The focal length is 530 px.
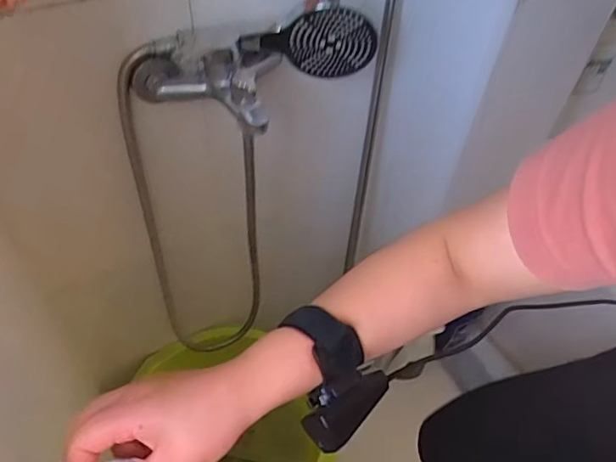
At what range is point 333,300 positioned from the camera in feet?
1.277

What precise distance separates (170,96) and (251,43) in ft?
0.406

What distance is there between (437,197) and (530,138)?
0.227m

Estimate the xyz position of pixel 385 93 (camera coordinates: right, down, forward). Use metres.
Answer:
(0.121, -0.213, 0.817)

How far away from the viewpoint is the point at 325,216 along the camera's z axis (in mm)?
1093

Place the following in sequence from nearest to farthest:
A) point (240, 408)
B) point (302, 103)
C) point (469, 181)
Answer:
point (240, 408) < point (302, 103) < point (469, 181)

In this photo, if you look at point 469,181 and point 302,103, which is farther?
point 469,181

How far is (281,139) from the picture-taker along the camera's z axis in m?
0.862

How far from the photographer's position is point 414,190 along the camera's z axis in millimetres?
1029

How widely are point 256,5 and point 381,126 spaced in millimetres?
292

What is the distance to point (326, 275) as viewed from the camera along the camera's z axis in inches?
49.15

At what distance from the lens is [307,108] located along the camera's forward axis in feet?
2.582

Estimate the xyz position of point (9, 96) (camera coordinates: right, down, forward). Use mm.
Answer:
(-324, -146, 571)

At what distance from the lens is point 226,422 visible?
0.338 m

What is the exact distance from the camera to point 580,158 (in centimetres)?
29.1

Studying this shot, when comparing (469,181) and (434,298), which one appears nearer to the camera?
(434,298)

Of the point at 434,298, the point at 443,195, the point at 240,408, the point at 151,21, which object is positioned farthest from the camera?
the point at 443,195

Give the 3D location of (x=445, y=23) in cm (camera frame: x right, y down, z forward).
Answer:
(19.0, -28.6, 72.4)

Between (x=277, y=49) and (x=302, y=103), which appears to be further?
(x=302, y=103)

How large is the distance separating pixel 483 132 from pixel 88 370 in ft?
2.574

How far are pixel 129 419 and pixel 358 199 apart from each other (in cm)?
78.1

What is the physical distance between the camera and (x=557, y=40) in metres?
0.664

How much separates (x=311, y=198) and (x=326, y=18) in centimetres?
46.7
